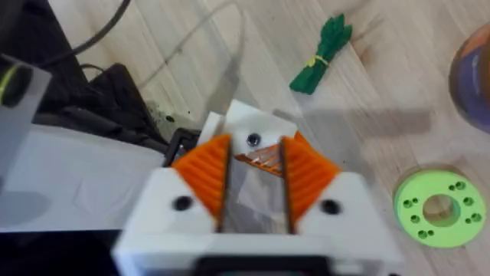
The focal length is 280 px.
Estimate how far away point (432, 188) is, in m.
0.314
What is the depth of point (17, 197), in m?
0.138
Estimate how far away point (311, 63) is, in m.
0.336
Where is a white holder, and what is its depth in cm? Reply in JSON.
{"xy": [249, 123], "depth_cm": 20.8}
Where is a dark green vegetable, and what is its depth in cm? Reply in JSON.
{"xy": [320, 54], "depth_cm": 33.5}
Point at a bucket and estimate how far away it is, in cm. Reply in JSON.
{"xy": [478, 77], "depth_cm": 24.9}
